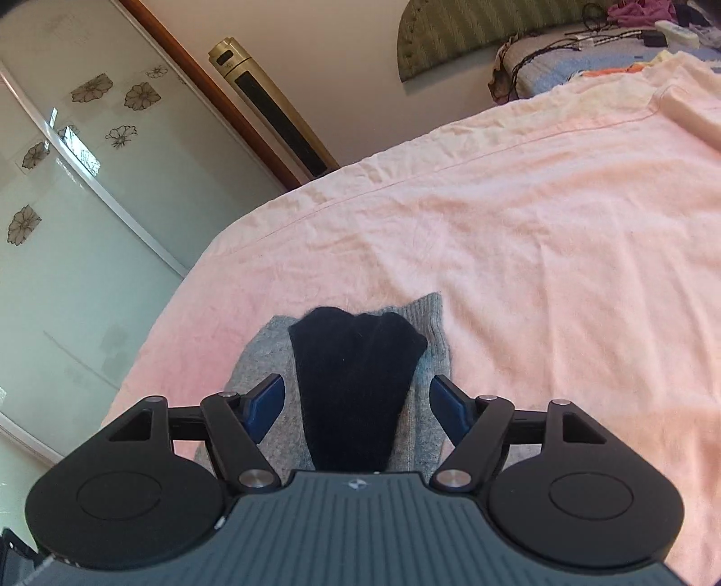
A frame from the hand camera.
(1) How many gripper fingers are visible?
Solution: Two fingers
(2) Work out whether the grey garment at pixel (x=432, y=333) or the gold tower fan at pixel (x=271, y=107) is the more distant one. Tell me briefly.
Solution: Farther: the gold tower fan
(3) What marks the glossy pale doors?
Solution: They have dark flower designs on them.
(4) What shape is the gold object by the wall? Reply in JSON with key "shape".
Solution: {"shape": "long and narrow"}
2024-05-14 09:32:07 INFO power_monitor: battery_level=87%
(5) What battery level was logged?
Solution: The logged battery level was 87%.
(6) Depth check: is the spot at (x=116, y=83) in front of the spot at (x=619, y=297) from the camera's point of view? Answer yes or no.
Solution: no
